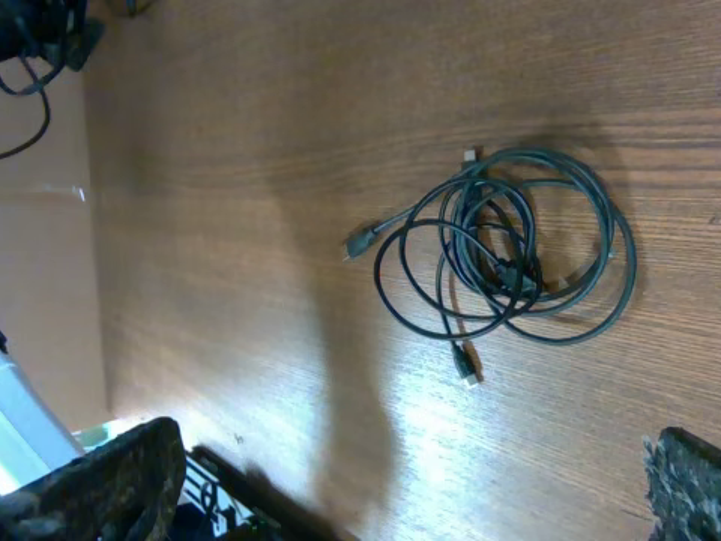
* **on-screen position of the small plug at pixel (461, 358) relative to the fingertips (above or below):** above
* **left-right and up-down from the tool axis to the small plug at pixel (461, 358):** right: 25 millimeters and down: 117 millimeters
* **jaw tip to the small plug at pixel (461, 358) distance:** 233 millimeters
